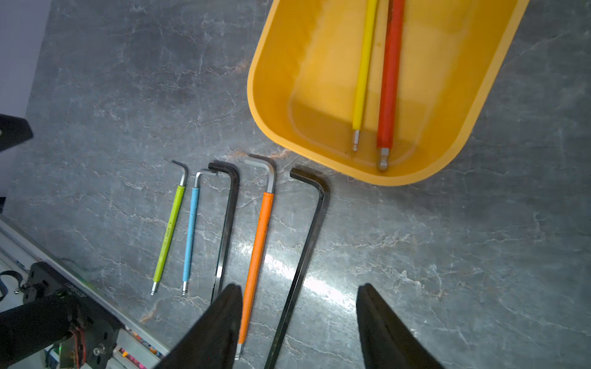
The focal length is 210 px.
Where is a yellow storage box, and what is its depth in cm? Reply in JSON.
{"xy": [271, 95], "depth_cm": 19.5}
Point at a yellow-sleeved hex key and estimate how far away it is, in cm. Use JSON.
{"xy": [362, 80], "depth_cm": 20.3}
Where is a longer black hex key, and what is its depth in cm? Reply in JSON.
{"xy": [305, 249], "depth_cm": 21.4}
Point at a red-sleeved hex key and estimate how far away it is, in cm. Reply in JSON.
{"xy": [388, 95], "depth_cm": 19.0}
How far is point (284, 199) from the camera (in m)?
0.23
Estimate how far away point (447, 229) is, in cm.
18.8
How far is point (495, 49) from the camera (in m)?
0.13
